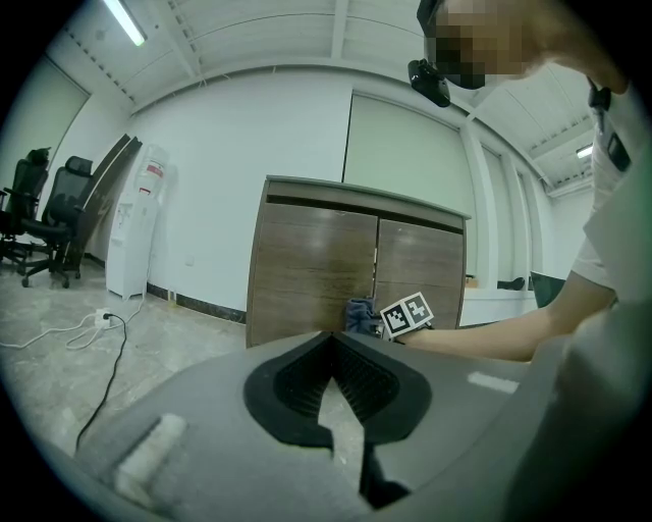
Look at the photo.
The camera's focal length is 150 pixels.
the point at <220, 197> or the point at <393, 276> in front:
The point at <393, 276>.
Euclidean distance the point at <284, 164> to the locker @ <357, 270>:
1.006 m.
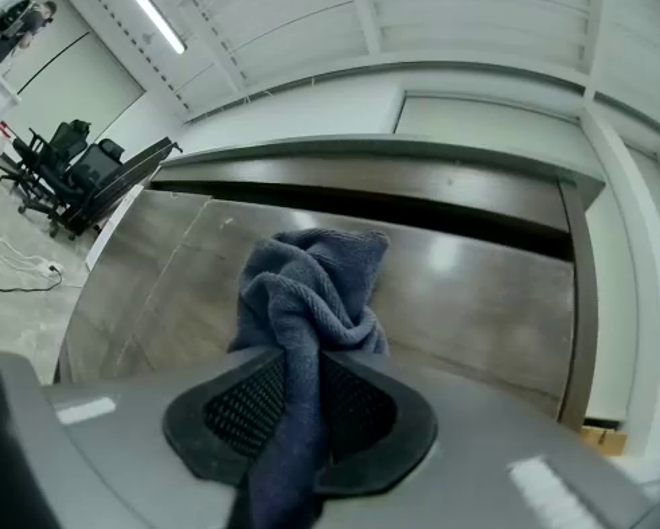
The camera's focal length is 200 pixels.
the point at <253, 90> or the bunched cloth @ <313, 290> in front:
The bunched cloth @ <313, 290>.
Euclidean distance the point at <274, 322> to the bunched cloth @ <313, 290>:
0.026 m.
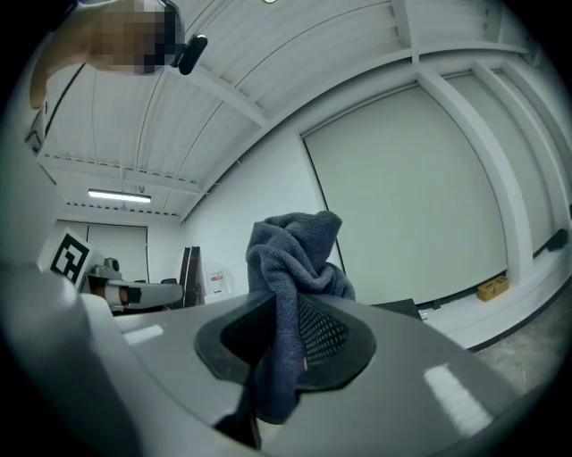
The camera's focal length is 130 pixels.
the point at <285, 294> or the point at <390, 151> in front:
The point at <285, 294>.
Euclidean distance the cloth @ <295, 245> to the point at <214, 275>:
1.965 m.
